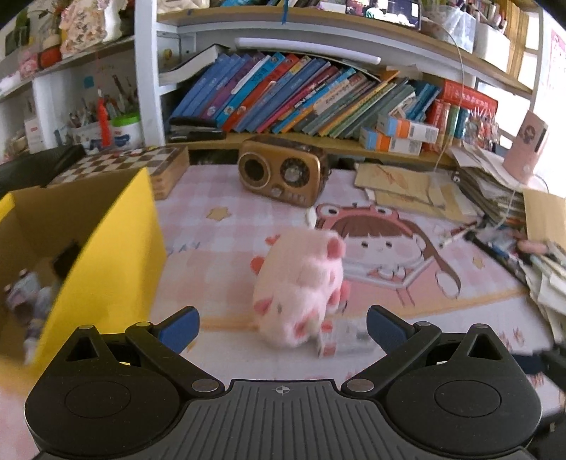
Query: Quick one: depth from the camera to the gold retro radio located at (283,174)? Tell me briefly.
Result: 0.37 meters from the camera.
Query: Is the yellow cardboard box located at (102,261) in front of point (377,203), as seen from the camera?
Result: Yes
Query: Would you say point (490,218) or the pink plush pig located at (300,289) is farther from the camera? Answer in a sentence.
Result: Point (490,218) is the more distant one.
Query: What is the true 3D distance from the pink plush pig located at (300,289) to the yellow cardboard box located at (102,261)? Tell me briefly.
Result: Straight line: 0.14 meters.
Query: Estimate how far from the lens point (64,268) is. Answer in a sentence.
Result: I'd say 0.20 meters.
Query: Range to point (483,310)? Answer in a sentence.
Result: It's 0.25 meters away.
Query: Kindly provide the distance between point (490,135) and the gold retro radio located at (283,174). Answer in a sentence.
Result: I get 0.57 meters.
